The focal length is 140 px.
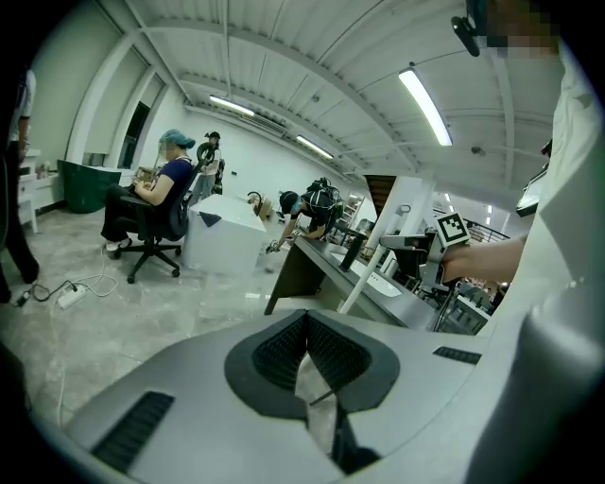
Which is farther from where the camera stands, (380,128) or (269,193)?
(269,193)

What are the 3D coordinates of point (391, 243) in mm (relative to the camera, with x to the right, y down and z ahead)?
(199, 2, 293)

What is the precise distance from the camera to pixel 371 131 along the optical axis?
7.475 ft

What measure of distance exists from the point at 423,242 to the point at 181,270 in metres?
1.630

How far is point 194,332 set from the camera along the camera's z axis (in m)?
0.687

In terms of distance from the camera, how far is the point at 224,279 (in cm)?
127.7

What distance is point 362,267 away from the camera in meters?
0.903

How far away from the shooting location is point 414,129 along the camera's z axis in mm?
1619

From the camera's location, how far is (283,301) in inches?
51.32

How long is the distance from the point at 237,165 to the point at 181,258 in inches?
144.18

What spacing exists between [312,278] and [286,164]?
4.283 metres

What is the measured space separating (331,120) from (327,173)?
2446 millimetres

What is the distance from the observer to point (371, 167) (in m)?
3.683

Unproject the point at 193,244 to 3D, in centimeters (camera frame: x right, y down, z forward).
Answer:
(-99.8, 1.7, 111.2)

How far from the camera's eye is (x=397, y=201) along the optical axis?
3.062 m

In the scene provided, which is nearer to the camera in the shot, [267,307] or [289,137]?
[267,307]

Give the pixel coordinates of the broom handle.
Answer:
(355, 291)

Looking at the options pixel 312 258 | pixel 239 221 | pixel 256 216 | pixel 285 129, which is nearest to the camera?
pixel 312 258
